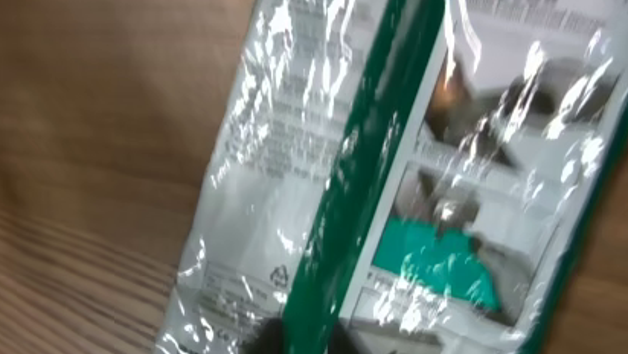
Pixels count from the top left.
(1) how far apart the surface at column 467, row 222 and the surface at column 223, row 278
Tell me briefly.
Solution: The distance is about 11 centimetres.
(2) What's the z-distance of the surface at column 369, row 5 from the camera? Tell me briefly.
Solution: It's 18 centimetres away.
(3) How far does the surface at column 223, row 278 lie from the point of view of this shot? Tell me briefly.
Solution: Estimated at 21 centimetres.
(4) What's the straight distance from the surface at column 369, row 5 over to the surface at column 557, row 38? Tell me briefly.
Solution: It comes to 7 centimetres.
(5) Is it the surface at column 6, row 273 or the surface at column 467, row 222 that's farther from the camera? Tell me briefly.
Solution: the surface at column 6, row 273
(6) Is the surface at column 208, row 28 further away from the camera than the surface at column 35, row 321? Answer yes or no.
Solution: no
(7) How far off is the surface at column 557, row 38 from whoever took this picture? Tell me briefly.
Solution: The depth is 16 centimetres.
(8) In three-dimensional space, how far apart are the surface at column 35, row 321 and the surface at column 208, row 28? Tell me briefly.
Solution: 19 centimetres
